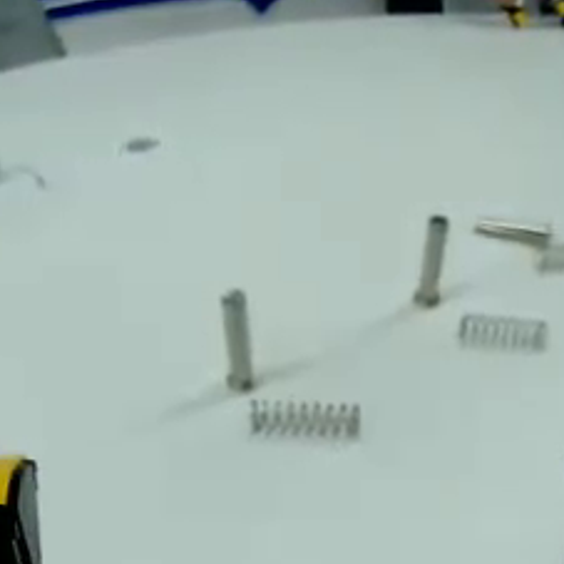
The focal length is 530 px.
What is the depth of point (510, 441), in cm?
22.3
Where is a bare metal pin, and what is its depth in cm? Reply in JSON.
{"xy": [426, 294], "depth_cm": 30.9}
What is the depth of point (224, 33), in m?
1.067
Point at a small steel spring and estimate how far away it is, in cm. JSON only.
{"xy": [272, 418], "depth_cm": 24.4}
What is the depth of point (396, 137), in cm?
54.5
